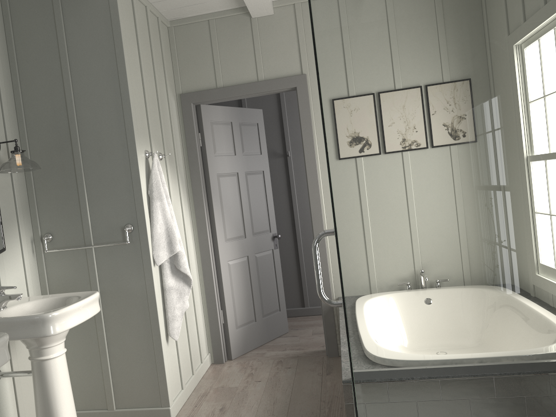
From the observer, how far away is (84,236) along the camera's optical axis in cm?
308

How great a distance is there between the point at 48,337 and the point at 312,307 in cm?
322

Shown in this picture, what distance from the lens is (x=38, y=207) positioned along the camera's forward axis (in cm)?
310

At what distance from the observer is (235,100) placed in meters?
5.28

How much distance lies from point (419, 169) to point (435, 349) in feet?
1.21

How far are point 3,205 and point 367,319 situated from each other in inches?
99.9

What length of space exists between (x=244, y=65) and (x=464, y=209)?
10.4 ft

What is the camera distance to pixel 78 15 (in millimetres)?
3013

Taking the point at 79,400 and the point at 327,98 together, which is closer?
the point at 327,98

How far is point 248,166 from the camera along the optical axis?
14.6 feet

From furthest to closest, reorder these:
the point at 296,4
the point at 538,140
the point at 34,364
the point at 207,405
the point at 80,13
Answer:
the point at 296,4
the point at 207,405
the point at 80,13
the point at 34,364
the point at 538,140

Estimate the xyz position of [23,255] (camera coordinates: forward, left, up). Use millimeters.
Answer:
(2964, 1547, -283)

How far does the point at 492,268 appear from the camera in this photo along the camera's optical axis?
1031mm

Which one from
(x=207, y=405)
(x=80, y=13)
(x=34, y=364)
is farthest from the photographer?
(x=207, y=405)

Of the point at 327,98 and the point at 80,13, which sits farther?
the point at 80,13

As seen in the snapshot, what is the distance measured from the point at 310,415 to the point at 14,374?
1.68 meters

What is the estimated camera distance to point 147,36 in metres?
3.47

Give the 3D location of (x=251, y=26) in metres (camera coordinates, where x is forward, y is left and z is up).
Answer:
(3.92, 0.20, 1.41)

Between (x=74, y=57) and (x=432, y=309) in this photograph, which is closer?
(x=432, y=309)

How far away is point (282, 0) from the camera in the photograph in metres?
3.88

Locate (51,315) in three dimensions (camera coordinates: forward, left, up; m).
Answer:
(2.31, 1.07, -0.50)

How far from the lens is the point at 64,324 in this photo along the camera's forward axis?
238 cm

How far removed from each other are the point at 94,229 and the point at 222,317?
146 cm
